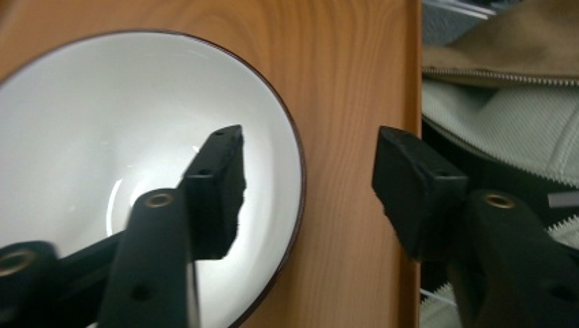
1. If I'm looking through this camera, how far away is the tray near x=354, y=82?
about 19.4 centimetres
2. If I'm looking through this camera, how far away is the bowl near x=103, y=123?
about 13.2 centimetres
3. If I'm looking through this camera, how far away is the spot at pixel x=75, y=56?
about 11.1 centimetres
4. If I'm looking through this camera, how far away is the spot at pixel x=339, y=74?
about 19.5 centimetres
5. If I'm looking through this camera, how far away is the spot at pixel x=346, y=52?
about 20.1 centimetres
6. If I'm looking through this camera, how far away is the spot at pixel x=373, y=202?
about 17.0 centimetres
